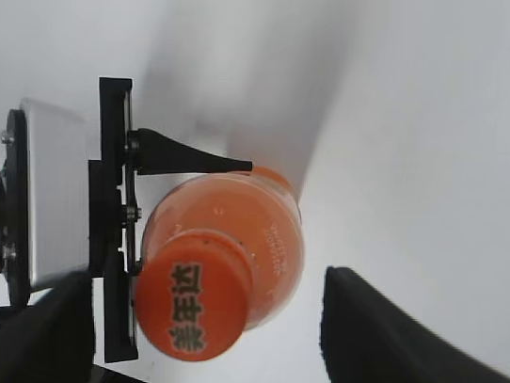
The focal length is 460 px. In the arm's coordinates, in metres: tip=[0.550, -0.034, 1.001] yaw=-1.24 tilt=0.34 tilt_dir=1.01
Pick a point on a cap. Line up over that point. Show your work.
Cap: pixel (192, 309)
Going straight down, the gripper lands at: (209, 305)
Gap right in the picture ≈ -0.003 m
Gap up in the picture ≈ 0.002 m
Picture right, in the arm's axes = (cos(yaw), sin(yaw)) = (cos(-1.24), sin(-1.24)) = (0.325, -0.946)
Picture up, in the arm's axes = (-sin(yaw), cos(yaw)) = (0.946, 0.325)
Move = gap right · picture right + gap up · picture up = -0.003 · (0.325, -0.946) + 0.002 · (0.946, 0.325) = (0.001, 0.003) m
New position = tip + move = (0.550, -0.034) + (0.001, 0.003) = (0.551, -0.031) m
Distance to move = √(0.001² + 0.003²) = 0.003 m
Lined up to begin with (within 0.02 m)? 0.003 < 0.02, so yes
